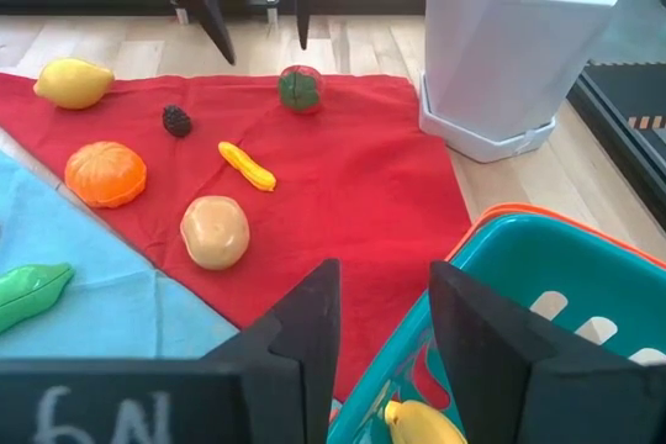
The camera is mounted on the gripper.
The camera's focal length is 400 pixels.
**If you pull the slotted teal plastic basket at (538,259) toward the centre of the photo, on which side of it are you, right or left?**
left

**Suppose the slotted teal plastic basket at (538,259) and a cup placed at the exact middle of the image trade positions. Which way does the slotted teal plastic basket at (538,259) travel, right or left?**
left

